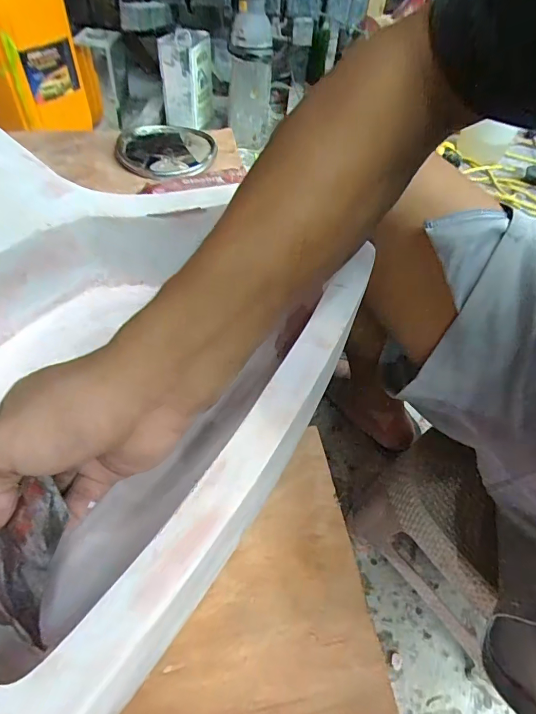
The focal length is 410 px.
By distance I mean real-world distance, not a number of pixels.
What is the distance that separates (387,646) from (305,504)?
0.307 meters

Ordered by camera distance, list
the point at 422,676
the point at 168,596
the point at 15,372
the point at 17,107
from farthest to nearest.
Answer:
the point at 17,107 → the point at 422,676 → the point at 15,372 → the point at 168,596

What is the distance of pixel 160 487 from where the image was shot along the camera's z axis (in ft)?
0.950

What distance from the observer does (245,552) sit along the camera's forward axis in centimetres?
31.4

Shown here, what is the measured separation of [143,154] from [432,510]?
64.2 cm

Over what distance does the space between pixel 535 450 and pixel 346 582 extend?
0.609ft

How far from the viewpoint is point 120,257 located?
0.376 meters

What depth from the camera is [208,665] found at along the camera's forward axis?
27.3cm

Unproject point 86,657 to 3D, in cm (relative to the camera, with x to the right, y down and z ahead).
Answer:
(-7.2, 11.9, 16.4)

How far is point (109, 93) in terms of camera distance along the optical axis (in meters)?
1.276

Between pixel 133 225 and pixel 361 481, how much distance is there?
0.484m

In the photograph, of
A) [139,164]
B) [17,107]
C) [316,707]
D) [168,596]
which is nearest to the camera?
[168,596]

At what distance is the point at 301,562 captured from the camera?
31.3 centimetres

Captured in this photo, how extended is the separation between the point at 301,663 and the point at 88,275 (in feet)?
1.157

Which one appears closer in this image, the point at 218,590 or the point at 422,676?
the point at 218,590

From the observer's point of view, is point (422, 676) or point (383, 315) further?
point (422, 676)

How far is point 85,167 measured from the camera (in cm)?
65.4

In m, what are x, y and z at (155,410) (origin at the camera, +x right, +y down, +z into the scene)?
(-0.056, 0.027, 0.207)

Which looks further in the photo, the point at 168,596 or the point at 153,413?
the point at 153,413

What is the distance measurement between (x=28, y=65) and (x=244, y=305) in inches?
47.63

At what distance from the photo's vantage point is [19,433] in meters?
0.188

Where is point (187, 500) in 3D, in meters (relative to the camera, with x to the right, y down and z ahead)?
(-0.040, 0.072, 0.207)

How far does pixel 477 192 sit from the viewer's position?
1.207 meters
